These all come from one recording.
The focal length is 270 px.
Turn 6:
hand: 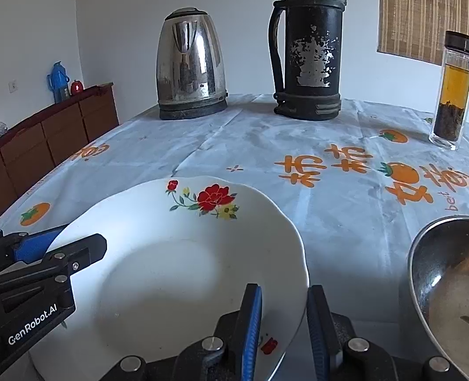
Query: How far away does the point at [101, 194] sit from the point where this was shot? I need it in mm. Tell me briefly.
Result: The depth is 322 mm.
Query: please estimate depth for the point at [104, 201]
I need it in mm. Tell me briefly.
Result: About 198 mm.
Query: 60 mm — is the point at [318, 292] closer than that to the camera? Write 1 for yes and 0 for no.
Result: 0
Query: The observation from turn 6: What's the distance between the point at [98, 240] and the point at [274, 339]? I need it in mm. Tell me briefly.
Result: I'd say 135 mm.
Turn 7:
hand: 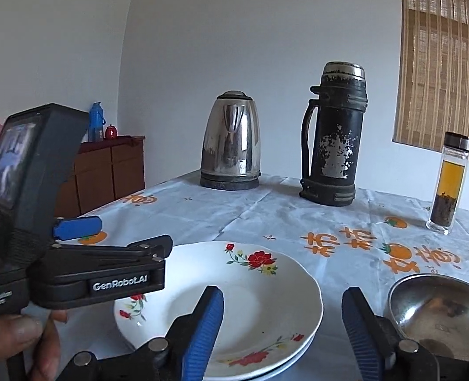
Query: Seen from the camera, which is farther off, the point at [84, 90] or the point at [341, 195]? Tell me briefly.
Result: The point at [84, 90] is farther.
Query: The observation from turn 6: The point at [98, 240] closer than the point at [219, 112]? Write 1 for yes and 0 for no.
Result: 1
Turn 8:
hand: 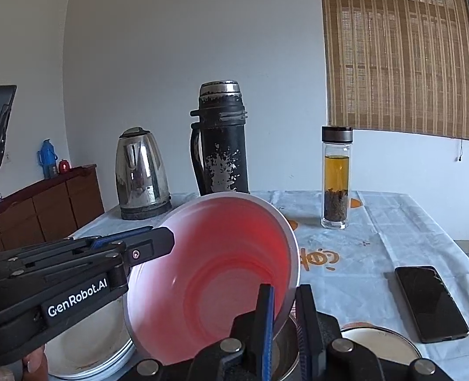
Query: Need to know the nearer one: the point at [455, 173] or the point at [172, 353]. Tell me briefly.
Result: the point at [172, 353]
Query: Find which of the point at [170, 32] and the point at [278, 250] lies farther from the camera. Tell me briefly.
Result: The point at [170, 32] is further away.
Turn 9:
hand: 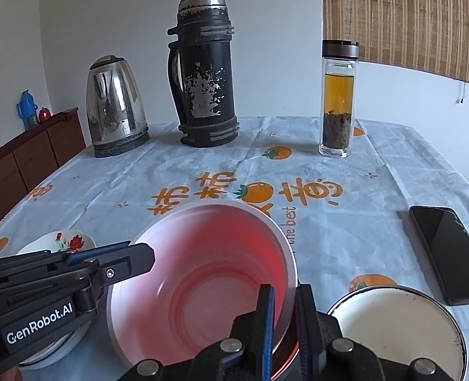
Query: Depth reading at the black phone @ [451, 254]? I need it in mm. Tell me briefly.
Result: 224 mm from the camera.
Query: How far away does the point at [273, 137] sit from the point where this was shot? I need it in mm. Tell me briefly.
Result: Around 591 mm.
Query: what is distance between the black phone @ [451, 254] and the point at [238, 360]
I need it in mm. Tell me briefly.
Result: The distance is about 287 mm.
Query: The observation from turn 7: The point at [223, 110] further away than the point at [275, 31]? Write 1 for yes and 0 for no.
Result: 0
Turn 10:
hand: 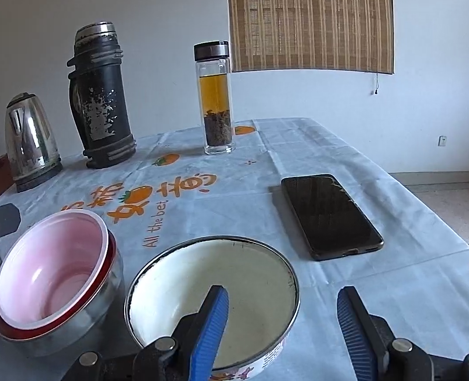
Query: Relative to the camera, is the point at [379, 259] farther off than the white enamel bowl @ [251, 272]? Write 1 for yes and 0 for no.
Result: 1
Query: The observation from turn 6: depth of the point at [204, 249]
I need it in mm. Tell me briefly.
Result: It's 190 mm away.
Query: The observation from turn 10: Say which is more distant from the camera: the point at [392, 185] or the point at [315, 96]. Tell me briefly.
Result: the point at [315, 96]
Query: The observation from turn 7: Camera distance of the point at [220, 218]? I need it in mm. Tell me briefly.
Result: Close to 492 mm.
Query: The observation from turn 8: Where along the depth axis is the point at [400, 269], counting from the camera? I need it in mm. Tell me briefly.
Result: The depth is 356 mm.
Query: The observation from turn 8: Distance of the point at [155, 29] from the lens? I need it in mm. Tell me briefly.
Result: The camera is 1900 mm from the point at [155, 29].
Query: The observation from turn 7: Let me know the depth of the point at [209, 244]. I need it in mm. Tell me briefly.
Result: It's roughly 296 mm from the lens.
